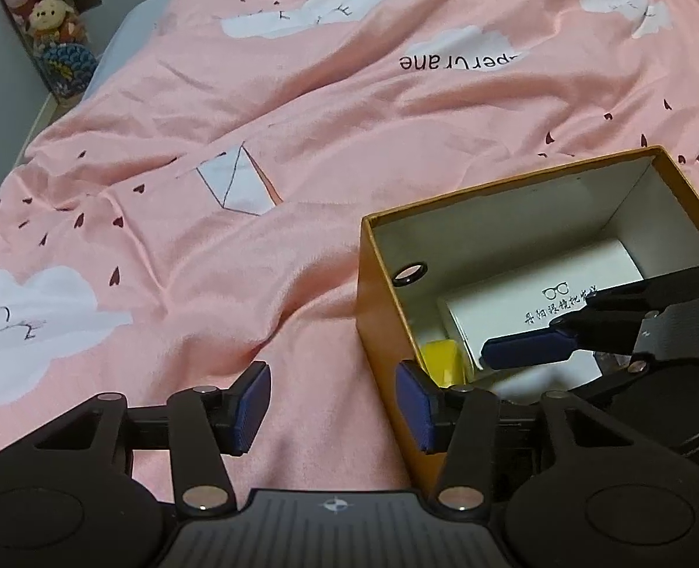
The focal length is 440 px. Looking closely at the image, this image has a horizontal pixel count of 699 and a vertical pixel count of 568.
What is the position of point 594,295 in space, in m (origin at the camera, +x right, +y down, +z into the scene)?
(0.132, 0.007, 0.208)

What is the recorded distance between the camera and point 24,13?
1117 millimetres

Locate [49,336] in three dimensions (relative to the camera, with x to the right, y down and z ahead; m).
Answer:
(-0.179, 0.033, 0.216)

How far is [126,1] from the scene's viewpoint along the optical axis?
1.42m

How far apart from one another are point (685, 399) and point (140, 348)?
248 millimetres

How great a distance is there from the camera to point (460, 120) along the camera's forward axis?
38.0cm

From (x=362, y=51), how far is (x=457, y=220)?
29.2 centimetres

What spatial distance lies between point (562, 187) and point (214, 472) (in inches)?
9.06

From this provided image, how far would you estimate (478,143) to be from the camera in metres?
0.36

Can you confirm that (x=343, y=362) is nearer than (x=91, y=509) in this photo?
No

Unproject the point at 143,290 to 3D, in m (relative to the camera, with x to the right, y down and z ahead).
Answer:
(-0.146, 0.005, 0.286)

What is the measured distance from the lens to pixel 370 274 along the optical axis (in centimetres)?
20.2

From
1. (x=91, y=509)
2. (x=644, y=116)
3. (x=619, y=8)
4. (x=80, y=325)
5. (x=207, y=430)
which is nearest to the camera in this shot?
(x=91, y=509)

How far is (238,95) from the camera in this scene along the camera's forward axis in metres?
0.39

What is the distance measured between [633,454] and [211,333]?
224 mm

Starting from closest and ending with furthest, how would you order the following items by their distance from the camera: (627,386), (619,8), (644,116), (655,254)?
1. (627,386)
2. (655,254)
3. (644,116)
4. (619,8)

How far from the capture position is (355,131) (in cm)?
36.4

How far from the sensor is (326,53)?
0.41 meters

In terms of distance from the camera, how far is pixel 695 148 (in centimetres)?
35.4

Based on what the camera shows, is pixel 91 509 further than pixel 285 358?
No

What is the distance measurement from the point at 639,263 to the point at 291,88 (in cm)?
35.0

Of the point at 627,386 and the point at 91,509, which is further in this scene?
the point at 627,386

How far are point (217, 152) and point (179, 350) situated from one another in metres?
0.19
